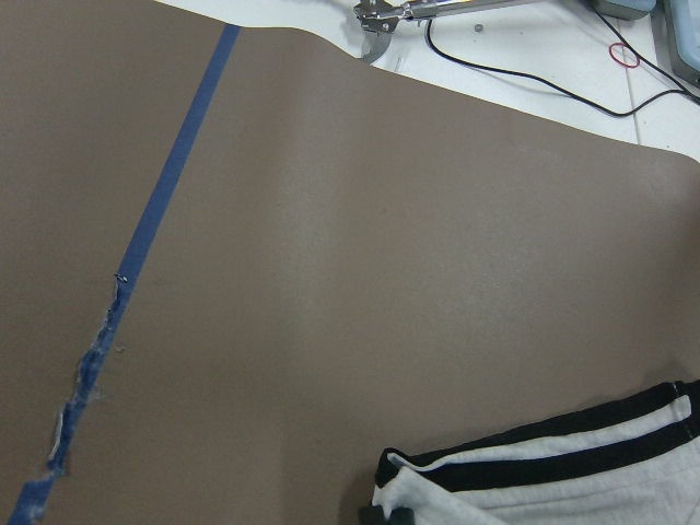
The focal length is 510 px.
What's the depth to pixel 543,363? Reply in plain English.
It's about 28 cm away.
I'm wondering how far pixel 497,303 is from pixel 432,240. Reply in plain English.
Looks like 5 cm.
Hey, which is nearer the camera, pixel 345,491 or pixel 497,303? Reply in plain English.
That's pixel 345,491.
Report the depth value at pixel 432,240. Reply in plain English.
I'd estimate 30 cm.
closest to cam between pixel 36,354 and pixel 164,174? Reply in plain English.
Pixel 36,354 is closer to the camera.
